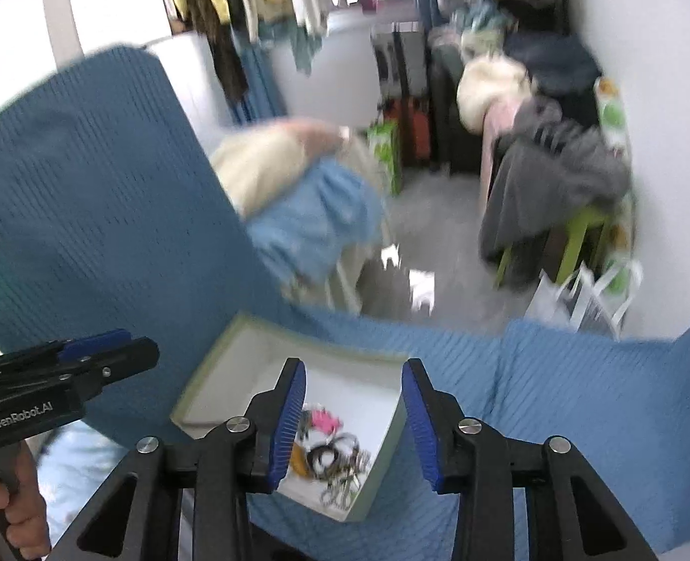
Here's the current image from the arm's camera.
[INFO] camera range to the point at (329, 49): 172.5 centimetres.
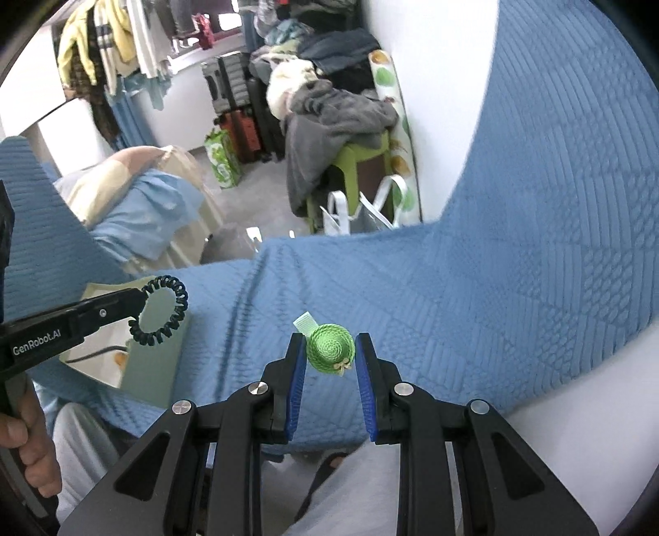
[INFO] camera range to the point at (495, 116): 22.6 centimetres.
